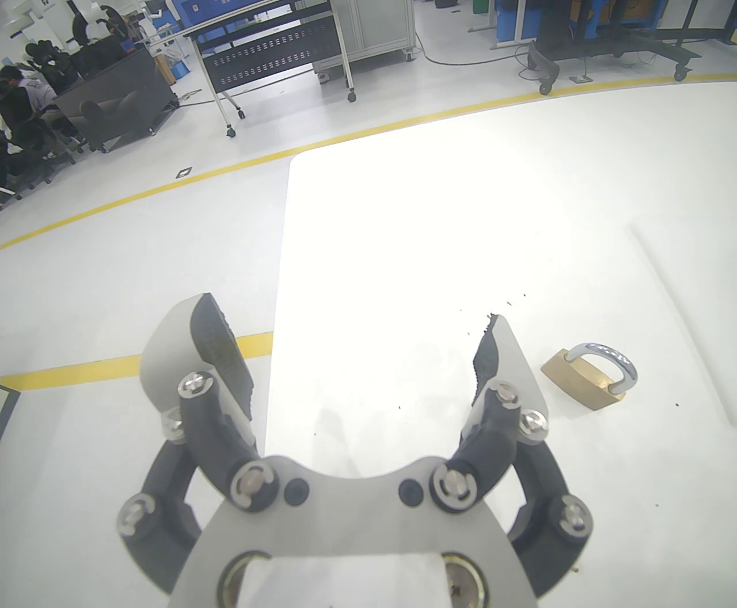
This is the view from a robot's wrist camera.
**Question:** In three-dimensional space, how far apart are point (133, 302) and the small brass padlock seen at (595, 377)? Use centimeters.
**Answer:** 180.2 cm

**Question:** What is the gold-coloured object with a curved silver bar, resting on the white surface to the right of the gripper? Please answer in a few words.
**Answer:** A brass padlock

**Question:** Point (229, 38) and point (133, 302): which is further from the camera?
**Answer:** point (229, 38)

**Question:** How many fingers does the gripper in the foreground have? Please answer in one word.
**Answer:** Two

**Question:** When you look at this picture and think about how far things are from the camera, which would you say is nearer, point (71, 169) or the small brass padlock seen at (595, 377)?
**Answer:** the small brass padlock seen at (595, 377)

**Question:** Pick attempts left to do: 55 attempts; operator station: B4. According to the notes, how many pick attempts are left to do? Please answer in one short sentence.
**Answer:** There are 55 pick attempts left to do.

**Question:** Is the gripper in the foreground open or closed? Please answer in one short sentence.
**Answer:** The gripper is open.

**Question:** I want the one farther from the camera, point (528, 325) or point (630, 371).
**Answer:** point (528, 325)

